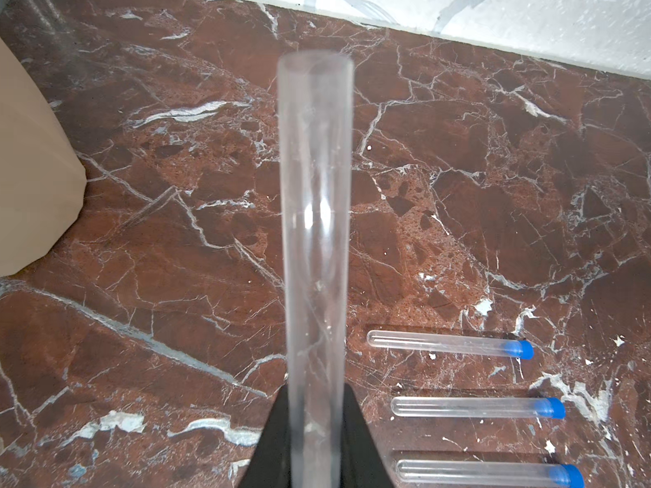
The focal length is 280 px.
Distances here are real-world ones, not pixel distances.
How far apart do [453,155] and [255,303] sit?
287 mm

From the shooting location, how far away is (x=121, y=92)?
29.2 centimetres

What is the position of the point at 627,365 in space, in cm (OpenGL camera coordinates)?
(31.7, -11.9, -30.3)

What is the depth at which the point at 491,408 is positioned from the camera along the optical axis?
0.855 ft

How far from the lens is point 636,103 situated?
0.453 metres

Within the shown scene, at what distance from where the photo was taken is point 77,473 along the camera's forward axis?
0.192 metres

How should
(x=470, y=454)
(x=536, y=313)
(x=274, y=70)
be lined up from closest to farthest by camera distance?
(x=470, y=454) < (x=536, y=313) < (x=274, y=70)

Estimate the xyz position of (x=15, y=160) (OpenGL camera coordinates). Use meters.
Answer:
(-0.195, 0.049, -0.166)

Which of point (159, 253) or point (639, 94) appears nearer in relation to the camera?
point (159, 253)

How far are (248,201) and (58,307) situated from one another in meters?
0.178

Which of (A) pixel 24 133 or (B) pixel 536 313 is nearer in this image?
(A) pixel 24 133

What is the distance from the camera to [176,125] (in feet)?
0.956

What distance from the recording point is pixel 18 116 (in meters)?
0.165

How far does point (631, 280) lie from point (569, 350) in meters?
0.134

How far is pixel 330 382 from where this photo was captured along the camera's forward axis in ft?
0.220

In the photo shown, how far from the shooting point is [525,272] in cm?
31.5

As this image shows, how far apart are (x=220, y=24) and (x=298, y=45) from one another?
10.1 cm

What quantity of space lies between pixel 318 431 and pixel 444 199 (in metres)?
0.305

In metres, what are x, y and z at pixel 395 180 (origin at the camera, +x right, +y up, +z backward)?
(0.080, 0.069, -0.322)

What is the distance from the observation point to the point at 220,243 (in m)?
0.262

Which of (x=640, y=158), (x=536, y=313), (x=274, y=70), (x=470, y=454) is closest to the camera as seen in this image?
(x=470, y=454)

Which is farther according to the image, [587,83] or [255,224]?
[587,83]

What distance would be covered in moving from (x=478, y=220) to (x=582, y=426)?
207mm
